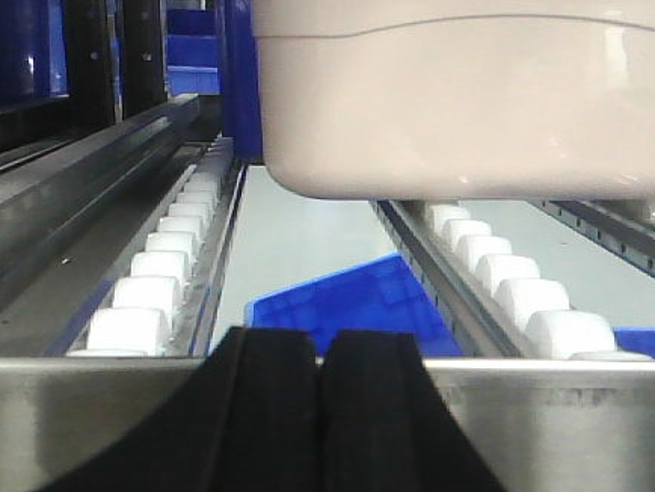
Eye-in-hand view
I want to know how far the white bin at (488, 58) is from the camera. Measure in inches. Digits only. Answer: 17.0
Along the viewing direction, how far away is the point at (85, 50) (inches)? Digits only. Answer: 37.2
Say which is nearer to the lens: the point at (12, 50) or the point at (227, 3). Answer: point at (227, 3)
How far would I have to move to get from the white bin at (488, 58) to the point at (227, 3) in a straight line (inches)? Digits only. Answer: 12.4
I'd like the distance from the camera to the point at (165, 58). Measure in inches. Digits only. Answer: 49.6
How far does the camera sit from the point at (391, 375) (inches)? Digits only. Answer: 3.8
